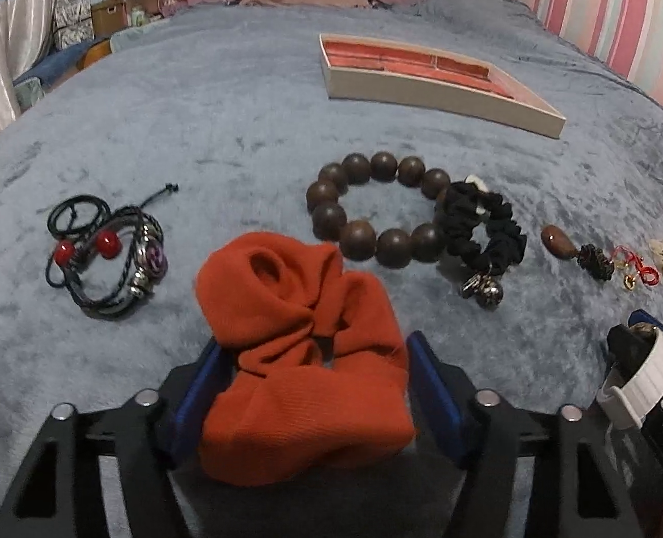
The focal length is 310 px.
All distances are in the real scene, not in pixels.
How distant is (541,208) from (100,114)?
0.47m

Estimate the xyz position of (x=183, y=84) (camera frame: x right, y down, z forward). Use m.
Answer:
(-0.188, -0.235, 0.319)

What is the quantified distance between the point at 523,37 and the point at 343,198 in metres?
1.04

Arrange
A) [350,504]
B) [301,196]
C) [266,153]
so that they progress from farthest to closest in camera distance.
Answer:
[266,153] > [301,196] > [350,504]

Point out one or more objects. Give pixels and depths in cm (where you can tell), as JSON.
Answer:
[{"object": "black scrunchie", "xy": [483, 229]}, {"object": "wooden bead bracelet", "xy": [376, 208]}, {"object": "orange scrunchie", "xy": [304, 355], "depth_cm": 10.0}]

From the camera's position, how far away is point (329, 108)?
0.901 ft

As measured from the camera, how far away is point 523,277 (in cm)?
16.2

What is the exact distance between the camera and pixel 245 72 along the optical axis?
1.143ft

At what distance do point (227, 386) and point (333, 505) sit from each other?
58 mm

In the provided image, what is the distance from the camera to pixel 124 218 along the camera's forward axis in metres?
0.16

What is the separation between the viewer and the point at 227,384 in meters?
0.09

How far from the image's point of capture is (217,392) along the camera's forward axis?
8.7 cm

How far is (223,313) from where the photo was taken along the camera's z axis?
9.0 cm

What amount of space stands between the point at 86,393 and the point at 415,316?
0.15 meters

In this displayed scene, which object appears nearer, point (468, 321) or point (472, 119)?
point (468, 321)

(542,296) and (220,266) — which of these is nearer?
(220,266)

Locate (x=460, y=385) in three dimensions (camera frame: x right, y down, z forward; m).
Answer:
(0.037, 0.034, 0.081)

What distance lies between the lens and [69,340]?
0.11 meters
